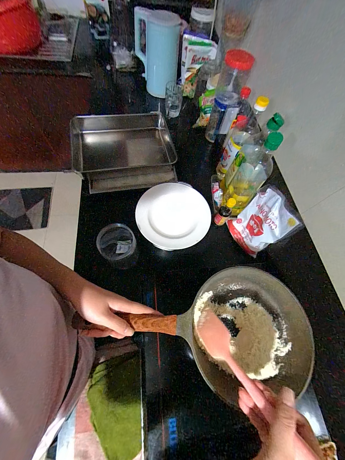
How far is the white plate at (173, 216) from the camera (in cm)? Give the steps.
Edge pixels: (135, 216), (211, 216)
Physical size ≈ 22.4 cm
Size in the image = 211 − 135 = 76 px
Focal length ≈ 180 px
Depth = focal length × physical size / size in the image = 180 × 22.4 / 76 = 53.1 cm
